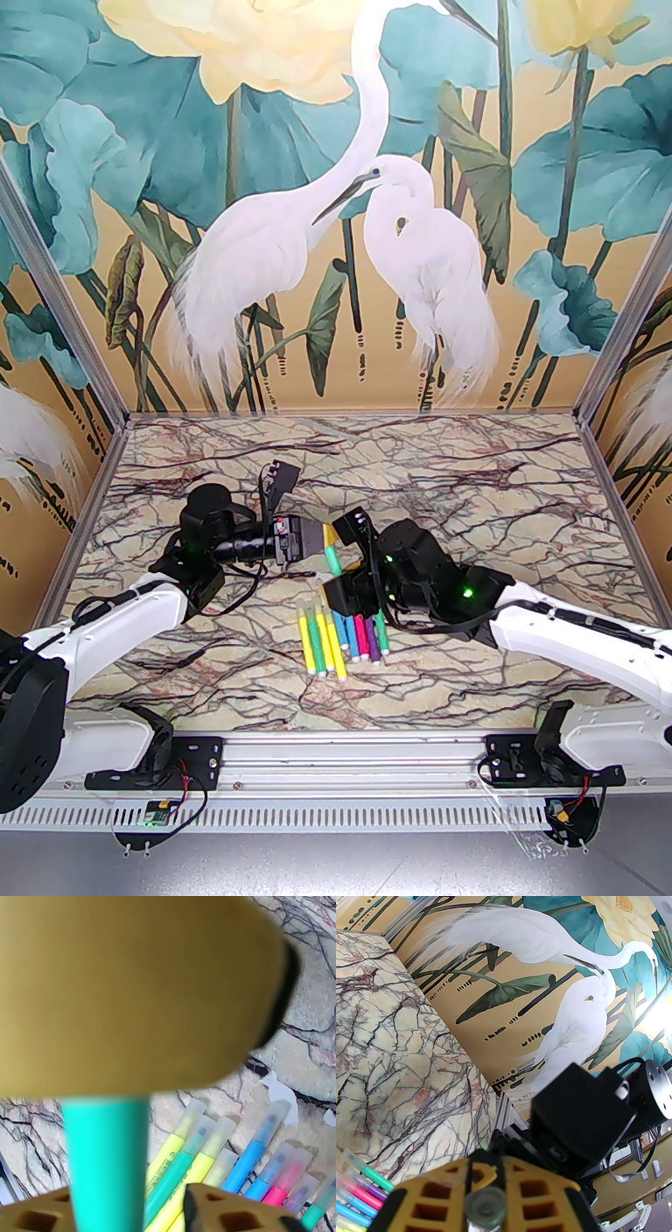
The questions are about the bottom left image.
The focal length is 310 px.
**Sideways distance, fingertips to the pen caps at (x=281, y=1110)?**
11.4 cm to the right

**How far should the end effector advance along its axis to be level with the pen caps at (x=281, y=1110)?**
11.2 cm

